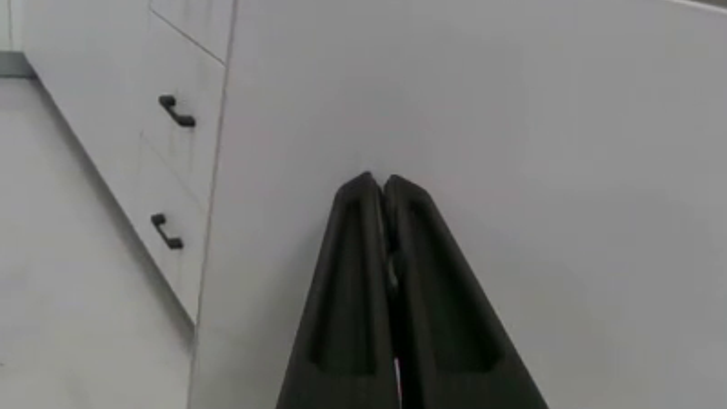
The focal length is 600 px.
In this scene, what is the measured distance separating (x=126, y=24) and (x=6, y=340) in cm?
61.1

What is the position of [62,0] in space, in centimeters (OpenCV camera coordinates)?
(-75.0, -50.7, 144.4)

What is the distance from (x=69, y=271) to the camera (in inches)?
45.48

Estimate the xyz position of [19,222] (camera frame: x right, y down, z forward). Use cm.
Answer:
(-75.4, 4.0, 126.1)

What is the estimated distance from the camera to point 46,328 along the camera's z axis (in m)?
1.015

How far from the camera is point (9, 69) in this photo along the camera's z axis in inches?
72.90

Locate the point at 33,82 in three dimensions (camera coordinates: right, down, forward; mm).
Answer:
(-1117, -412, 1955)

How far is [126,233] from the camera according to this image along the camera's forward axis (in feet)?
4.280

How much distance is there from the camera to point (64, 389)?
35.80 inches

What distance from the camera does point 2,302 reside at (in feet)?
3.425

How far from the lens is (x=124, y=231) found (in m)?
1.309

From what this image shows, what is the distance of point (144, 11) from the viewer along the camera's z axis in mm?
1035

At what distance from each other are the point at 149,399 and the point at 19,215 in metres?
0.621

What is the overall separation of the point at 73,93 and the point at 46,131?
0.913 feet

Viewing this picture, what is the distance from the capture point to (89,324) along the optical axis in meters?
1.044
